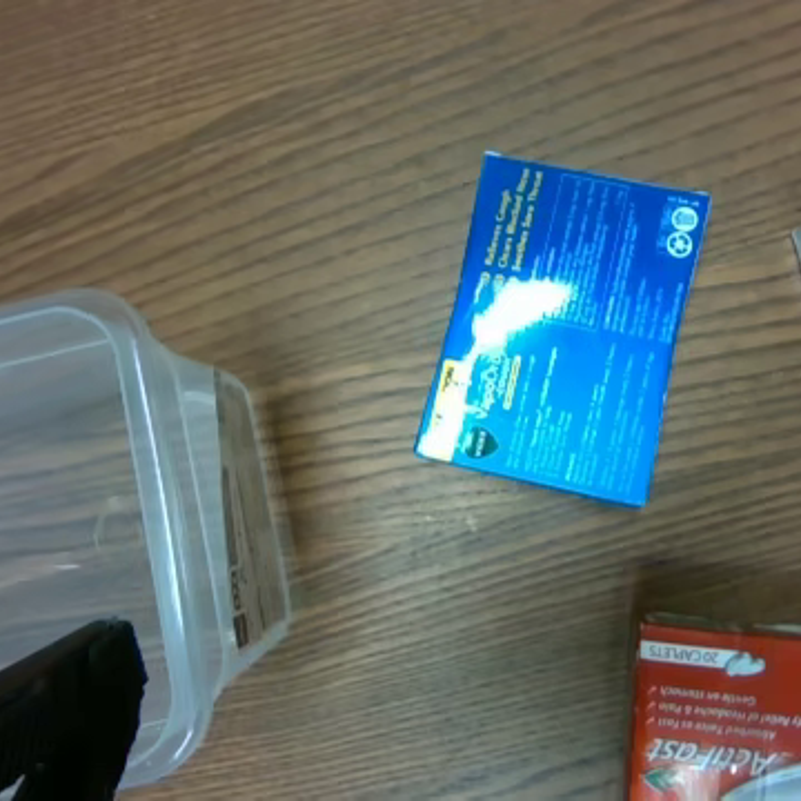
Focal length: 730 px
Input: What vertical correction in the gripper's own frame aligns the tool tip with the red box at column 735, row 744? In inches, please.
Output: Down by 4.9 inches
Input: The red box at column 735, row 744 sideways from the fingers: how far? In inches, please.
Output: Right by 3.3 inches
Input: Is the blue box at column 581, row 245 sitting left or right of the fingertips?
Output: Right
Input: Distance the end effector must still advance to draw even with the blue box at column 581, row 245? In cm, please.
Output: 18.1 centimeters
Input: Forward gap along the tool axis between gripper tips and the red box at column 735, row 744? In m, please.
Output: 0.092 meters
